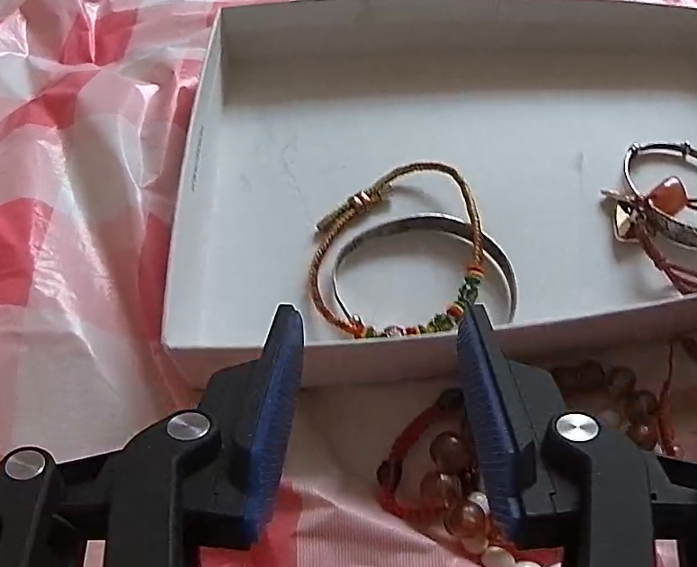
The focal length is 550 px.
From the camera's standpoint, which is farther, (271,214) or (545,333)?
(271,214)

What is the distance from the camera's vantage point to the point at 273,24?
259 millimetres

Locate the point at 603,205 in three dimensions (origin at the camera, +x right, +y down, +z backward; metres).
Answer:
(0.111, -0.031, -0.222)

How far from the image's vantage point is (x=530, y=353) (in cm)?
17.2

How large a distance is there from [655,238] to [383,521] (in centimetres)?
15.9

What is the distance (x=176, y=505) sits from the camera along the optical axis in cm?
6.9

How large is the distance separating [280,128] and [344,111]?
3.2cm

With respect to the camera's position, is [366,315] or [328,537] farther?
[366,315]

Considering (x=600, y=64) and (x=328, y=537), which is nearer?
(x=328, y=537)

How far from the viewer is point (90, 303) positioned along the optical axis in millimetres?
195

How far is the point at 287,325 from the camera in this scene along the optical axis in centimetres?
11.7

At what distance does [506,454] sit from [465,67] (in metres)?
0.239

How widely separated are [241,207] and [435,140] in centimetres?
9.2

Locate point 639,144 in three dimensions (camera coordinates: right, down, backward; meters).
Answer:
(0.141, -0.063, -0.236)

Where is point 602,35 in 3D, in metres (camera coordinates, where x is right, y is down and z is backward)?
(0.149, -0.140, -0.275)

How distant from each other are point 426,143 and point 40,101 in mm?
207

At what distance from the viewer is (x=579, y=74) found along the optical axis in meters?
0.268

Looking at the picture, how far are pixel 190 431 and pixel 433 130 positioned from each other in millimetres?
200

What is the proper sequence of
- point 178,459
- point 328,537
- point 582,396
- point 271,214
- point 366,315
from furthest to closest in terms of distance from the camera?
point 271,214
point 366,315
point 582,396
point 328,537
point 178,459

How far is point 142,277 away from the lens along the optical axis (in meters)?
0.202

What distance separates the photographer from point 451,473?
0.531ft

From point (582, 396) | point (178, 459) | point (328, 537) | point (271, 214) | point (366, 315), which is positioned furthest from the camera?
point (271, 214)

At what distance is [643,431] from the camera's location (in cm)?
16.4
